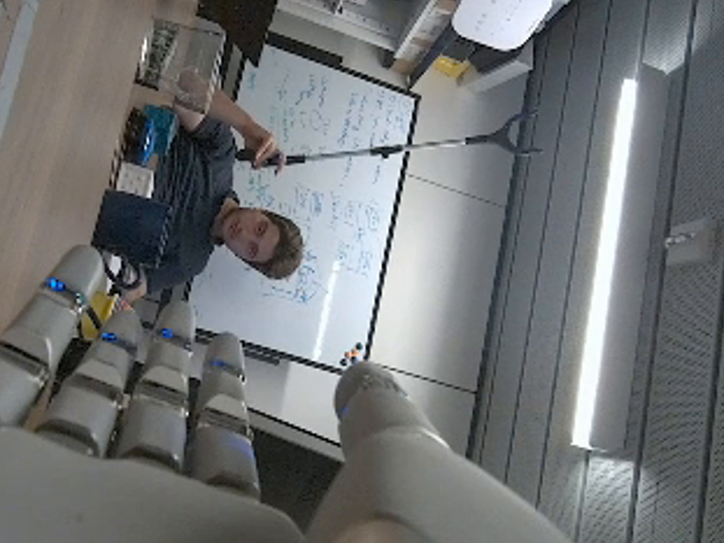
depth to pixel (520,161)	2.9 m
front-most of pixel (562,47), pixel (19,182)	Pixel (19,182)
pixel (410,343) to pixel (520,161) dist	1.0 m
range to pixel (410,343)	2.5 m
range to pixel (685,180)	2.0 m
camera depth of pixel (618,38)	2.5 m
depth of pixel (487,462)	2.3 m
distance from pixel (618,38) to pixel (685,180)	0.8 m
